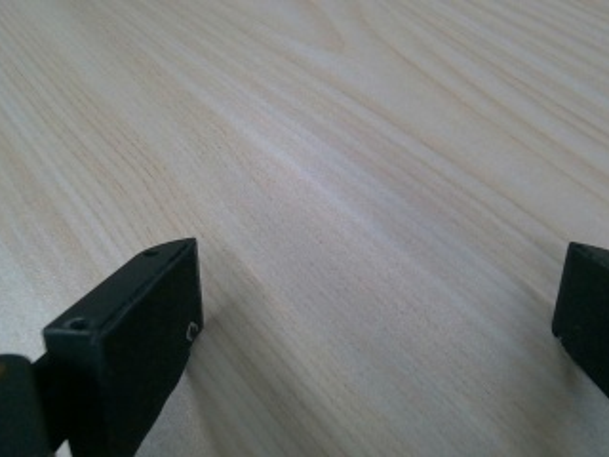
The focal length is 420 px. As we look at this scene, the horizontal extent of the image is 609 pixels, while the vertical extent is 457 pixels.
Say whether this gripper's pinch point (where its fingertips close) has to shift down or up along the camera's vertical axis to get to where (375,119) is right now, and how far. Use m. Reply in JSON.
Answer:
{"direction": "up", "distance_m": 0.041}

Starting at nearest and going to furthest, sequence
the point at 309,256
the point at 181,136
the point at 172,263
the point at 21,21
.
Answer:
the point at 172,263, the point at 309,256, the point at 181,136, the point at 21,21

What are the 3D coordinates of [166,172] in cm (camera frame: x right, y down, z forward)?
(-4.0, -1.6, 12.4)

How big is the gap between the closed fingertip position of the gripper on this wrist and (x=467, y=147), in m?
0.045

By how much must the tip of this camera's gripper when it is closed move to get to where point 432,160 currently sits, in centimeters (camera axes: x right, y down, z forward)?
(2.1, -2.7, 0.9)

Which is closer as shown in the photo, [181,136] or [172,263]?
[172,263]

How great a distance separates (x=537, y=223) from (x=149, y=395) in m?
0.101

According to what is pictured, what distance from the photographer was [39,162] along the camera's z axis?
130 mm

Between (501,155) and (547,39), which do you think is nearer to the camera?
(501,155)

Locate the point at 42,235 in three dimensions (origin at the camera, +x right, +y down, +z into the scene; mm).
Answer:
(-71, 2, 118)

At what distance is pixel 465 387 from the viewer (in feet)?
0.295

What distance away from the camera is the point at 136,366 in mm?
65

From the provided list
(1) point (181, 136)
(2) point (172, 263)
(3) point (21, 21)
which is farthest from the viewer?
(3) point (21, 21)

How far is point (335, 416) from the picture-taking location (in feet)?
0.293

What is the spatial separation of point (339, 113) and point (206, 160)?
0.044 m

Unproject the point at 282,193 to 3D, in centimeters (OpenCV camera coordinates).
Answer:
(-0.6, -1.0, 11.8)

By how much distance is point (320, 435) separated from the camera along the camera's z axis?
0.088 metres

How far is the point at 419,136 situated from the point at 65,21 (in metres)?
0.140

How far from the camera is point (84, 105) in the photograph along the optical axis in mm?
140

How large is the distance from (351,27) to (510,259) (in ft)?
0.333

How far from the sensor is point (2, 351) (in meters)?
0.103

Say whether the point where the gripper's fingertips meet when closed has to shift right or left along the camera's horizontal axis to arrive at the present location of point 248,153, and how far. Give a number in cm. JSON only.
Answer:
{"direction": "left", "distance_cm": 3.4}

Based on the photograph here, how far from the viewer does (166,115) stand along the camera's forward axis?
0.136 m

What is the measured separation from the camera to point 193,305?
8.6 centimetres

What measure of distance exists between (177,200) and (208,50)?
0.063 metres

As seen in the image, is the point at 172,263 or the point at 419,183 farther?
the point at 419,183

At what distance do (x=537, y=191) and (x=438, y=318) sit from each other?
0.049 m
